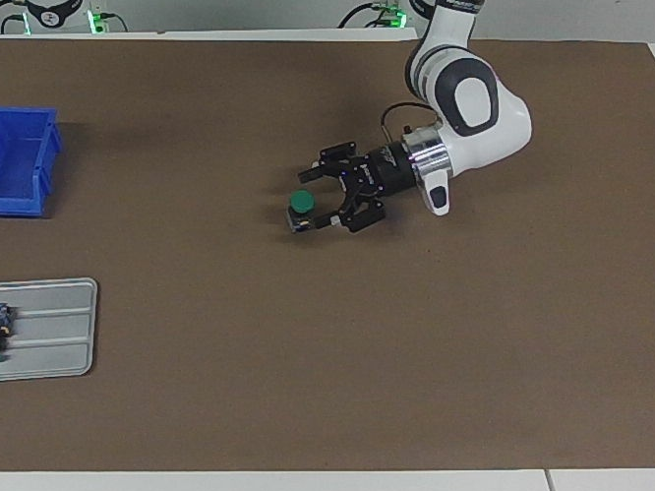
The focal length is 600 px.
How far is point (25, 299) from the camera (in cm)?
91.0
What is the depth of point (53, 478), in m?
0.77
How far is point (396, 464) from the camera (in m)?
0.79
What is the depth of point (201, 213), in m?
1.00
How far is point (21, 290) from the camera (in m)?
0.92
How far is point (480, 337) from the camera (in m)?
0.89
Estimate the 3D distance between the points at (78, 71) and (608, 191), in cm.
99.1
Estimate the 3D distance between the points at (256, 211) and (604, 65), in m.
0.79
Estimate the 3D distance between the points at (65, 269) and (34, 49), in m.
0.50
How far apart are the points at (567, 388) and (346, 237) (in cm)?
37.3
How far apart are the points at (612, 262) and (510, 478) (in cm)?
39.4
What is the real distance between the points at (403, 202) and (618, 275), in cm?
34.5
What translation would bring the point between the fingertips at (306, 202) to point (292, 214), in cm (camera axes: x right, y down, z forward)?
-1.9, 2.1, 3.3
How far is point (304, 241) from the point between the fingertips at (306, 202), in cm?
7.5
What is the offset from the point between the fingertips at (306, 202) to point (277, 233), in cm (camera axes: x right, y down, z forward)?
-4.2, 5.5, 4.6
